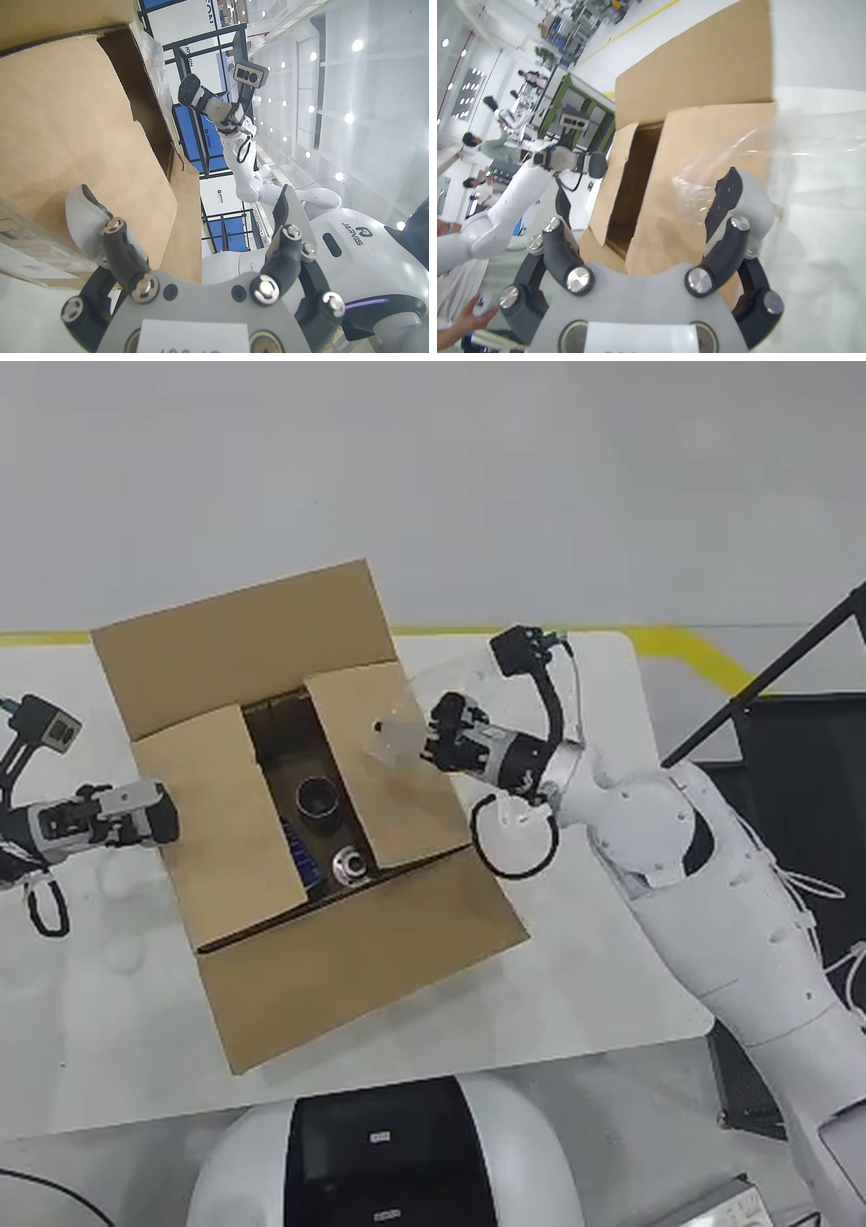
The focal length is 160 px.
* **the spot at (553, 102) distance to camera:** 150 centimeters
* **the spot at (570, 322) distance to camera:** 5 centimeters
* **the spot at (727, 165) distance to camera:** 16 centimeters
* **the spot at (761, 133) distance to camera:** 14 centimeters
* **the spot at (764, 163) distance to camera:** 14 centimeters
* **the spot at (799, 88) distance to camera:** 27 centimeters
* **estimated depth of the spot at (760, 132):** 14 centimeters
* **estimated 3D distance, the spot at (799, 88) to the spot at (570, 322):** 43 centimeters
